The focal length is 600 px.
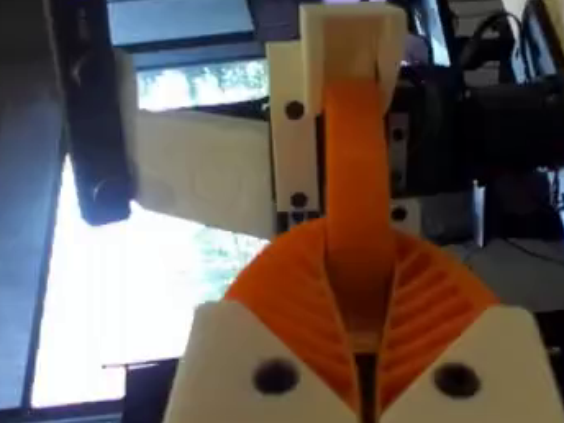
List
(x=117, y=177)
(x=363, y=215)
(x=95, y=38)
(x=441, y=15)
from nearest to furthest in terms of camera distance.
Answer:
(x=363, y=215), (x=95, y=38), (x=117, y=177), (x=441, y=15)

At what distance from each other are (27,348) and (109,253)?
51.7cm

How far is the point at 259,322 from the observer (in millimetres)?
129

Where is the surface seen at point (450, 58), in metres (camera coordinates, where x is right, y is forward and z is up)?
(0.213, 0.745, 0.195)

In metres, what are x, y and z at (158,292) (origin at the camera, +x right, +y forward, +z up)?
(-0.545, 2.751, -0.363)

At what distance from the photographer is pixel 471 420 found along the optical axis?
102mm

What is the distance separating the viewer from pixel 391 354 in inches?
4.87

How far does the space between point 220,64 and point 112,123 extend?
3.23m

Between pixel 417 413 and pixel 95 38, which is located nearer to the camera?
pixel 417 413

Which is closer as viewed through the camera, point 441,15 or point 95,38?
point 95,38

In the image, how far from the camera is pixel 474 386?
0.364 ft

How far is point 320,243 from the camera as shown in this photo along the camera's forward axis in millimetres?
157

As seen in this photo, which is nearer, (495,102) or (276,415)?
(276,415)

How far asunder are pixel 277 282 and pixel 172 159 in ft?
0.68

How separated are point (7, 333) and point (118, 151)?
261.8 cm

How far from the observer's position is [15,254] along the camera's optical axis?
9.347ft

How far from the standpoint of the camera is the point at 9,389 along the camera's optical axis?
256.8 cm

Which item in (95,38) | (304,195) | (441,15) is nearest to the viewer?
(304,195)

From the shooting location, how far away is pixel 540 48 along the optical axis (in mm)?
431

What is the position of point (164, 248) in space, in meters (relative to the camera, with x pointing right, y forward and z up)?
(-0.533, 2.844, -0.171)

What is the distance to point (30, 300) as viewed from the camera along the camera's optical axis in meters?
2.74

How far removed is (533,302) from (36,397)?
201.1 cm

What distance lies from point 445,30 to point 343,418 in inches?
28.71
